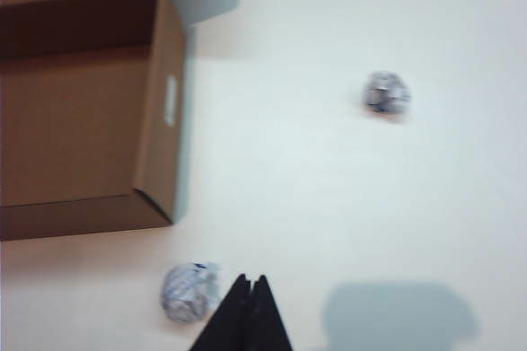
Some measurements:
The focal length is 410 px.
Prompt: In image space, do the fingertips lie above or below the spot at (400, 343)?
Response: above

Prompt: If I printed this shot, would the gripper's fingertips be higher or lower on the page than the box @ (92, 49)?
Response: lower

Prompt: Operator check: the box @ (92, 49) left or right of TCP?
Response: left

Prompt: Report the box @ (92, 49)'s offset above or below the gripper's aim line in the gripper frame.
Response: down by 2.1 in

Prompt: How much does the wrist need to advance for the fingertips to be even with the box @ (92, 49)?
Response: 12.1 in

